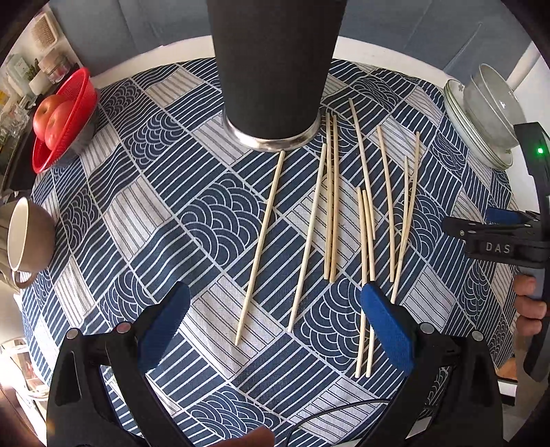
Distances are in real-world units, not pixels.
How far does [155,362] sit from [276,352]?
12.7 cm

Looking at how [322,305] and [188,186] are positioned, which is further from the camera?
[188,186]

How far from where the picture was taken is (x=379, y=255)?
192mm

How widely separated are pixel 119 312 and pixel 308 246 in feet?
0.685

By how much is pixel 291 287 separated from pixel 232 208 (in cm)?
9.2

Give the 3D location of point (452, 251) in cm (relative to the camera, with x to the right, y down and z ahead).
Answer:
(22.4, 3.5, 19.4)

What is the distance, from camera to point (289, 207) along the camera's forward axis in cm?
20.2

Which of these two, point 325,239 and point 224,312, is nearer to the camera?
point 224,312

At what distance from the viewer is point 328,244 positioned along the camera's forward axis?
18.9cm

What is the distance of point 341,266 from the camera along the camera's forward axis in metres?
0.188

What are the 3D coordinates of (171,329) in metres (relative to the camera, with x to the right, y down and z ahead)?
(-0.050, 0.051, 0.085)

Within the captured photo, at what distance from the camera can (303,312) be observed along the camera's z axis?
176 mm

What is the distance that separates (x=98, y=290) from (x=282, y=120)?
269mm

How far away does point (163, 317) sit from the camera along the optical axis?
0.080 meters

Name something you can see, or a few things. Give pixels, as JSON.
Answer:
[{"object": "red basket", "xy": [84, 94]}]

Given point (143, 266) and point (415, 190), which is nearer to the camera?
point (143, 266)

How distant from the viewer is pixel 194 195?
0.664 ft

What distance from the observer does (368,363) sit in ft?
0.526
